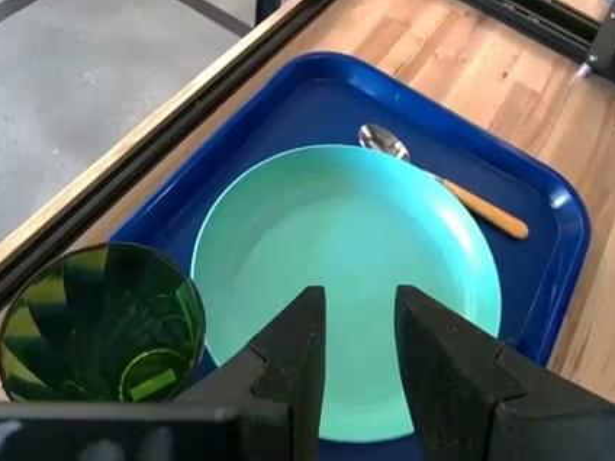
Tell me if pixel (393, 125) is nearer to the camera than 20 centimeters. No
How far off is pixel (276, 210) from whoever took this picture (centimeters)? About 43 centimeters
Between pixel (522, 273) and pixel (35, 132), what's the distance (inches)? About 59 inches
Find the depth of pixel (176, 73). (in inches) About 65 inches
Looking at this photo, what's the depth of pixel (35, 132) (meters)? About 1.47 meters
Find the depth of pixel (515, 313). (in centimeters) About 42 centimeters
